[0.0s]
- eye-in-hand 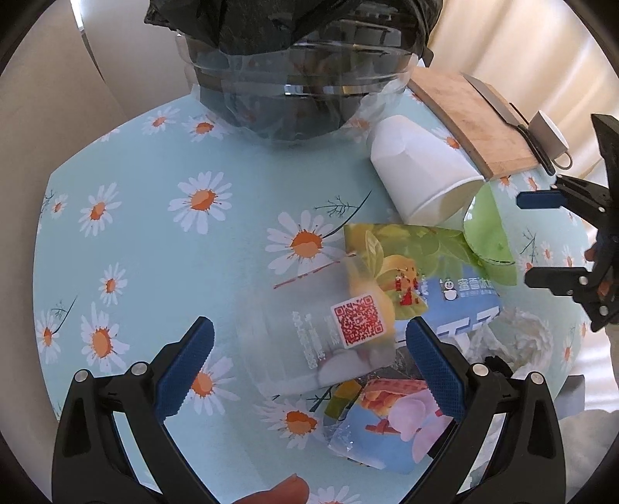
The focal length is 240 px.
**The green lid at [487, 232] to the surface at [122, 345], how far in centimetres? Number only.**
30.1

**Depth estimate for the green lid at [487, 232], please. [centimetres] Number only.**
14.4

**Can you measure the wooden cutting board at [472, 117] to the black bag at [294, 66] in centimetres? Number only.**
31.4

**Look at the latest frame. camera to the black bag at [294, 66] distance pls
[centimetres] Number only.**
11.6

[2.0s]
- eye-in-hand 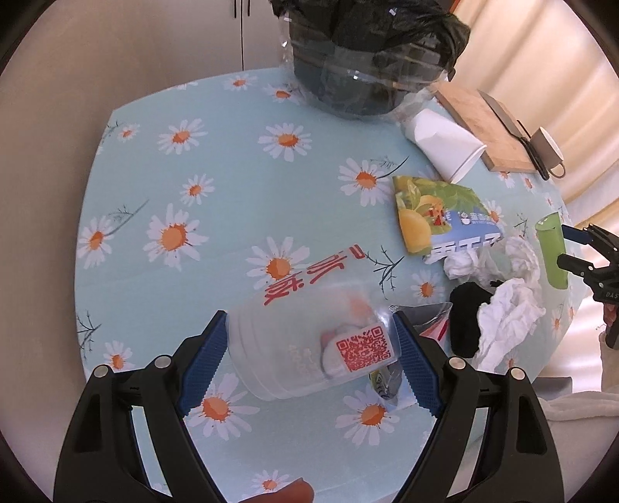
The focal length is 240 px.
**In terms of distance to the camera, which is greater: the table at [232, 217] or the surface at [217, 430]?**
table at [232, 217]

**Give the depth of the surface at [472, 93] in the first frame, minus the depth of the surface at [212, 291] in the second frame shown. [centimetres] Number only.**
11.4

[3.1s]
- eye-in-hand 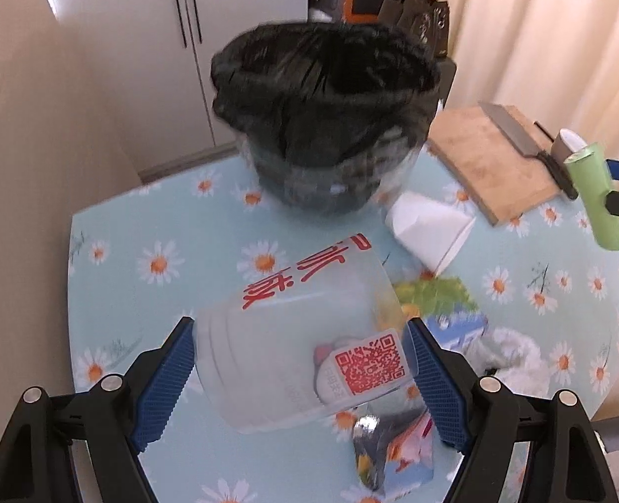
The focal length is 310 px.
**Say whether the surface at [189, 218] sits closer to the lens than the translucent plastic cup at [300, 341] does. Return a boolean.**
False

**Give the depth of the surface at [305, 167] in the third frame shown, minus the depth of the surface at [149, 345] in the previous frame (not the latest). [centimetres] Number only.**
11.8

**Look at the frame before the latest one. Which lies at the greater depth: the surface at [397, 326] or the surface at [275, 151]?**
surface at [275, 151]

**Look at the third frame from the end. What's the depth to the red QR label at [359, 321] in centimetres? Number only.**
10.0

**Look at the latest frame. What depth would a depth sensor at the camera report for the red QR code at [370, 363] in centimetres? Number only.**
9.2

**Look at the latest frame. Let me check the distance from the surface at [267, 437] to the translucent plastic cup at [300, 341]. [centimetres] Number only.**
22.4

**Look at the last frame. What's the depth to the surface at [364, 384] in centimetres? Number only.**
9.2

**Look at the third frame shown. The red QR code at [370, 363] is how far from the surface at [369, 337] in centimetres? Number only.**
0.9

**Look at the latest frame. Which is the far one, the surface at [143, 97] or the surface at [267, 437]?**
surface at [143, 97]

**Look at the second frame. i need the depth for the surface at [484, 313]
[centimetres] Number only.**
14.3

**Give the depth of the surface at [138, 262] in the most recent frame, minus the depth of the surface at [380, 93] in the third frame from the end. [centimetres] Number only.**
17.7

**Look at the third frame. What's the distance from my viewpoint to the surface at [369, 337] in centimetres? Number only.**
9.3

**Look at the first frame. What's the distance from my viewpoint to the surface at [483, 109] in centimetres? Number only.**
28.1

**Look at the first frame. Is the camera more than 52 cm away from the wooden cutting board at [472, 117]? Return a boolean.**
False

